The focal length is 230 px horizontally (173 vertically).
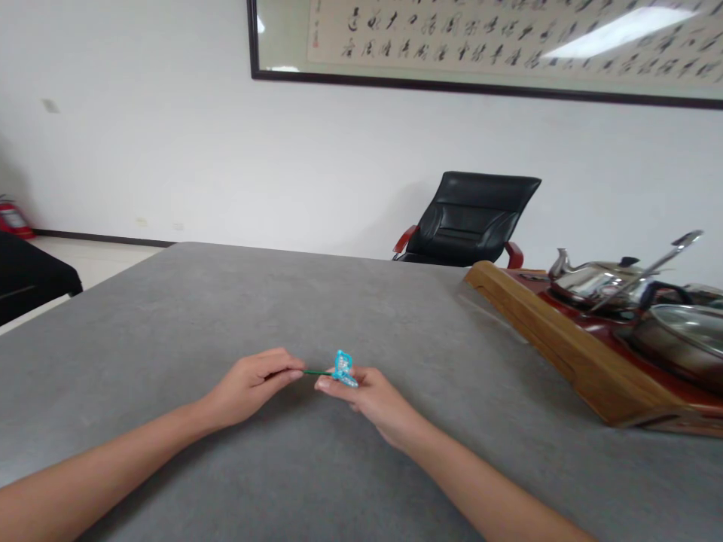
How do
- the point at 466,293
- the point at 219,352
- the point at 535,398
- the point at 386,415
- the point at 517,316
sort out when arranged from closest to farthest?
the point at 386,415 → the point at 219,352 → the point at 535,398 → the point at 517,316 → the point at 466,293

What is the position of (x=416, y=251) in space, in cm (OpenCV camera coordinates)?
(35.4, -17.5, 172.4)

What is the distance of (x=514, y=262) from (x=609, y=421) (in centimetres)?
111.5

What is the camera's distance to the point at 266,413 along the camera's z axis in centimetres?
27.9

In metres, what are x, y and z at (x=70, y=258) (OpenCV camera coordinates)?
(-2.836, -0.162, 1.750)

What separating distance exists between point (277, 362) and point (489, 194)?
68.85 inches

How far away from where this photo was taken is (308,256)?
78.4 centimetres

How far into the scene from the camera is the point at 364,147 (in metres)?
1.97

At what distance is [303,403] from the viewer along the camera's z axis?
0.30 m

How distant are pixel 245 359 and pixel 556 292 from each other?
0.70 metres

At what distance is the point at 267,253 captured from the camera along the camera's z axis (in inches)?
29.88

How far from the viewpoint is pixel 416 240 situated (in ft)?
5.67

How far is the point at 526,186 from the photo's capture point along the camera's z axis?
1.56 m

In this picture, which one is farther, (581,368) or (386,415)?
(581,368)

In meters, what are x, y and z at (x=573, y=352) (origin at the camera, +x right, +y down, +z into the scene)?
(0.334, 0.174, 0.459)

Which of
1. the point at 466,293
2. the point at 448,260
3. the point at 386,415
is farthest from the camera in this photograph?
the point at 448,260

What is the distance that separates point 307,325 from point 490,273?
20.03 inches

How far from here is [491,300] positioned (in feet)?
2.19

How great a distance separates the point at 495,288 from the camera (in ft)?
2.12

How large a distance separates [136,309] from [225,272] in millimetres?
227

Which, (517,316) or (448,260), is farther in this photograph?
(448,260)

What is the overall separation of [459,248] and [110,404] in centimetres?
175.7

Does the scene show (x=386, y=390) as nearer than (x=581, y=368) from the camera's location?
Yes
